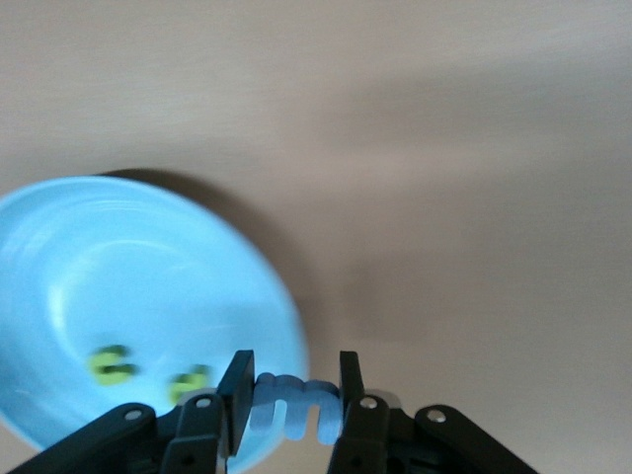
Give me the range from the camera to the pale blue letter at x=293, y=397. Use mm. Roughly is fine. Format: JSON Answer: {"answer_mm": 150}
Which sits closer to the camera, the blue plate at x=59, y=257 or the spot at x=294, y=433, in this frame? Format: JSON Answer: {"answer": "spot at x=294, y=433"}
Need the closer of the spot at x=257, y=405 and the spot at x=484, y=300 to the camera. Format: JSON Answer: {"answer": "spot at x=257, y=405"}
Tell me whether the spot at x=507, y=282 is closer to the camera than the spot at x=592, y=65. Format: JSON Answer: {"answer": false}
distance the pale blue letter at x=293, y=397 and the blue plate at x=59, y=257
Use mm. Roughly is fine. Format: JSON Answer: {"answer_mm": 163}
At what distance from the camera does the spot at x=377, y=259 appear (mm)? Roughly is fine. Format: JSON Answer: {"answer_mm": 211}
Let me know the depth of the spot at x=308, y=366. Use mm. Roughly is fine. Format: JSON Answer: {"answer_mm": 236}
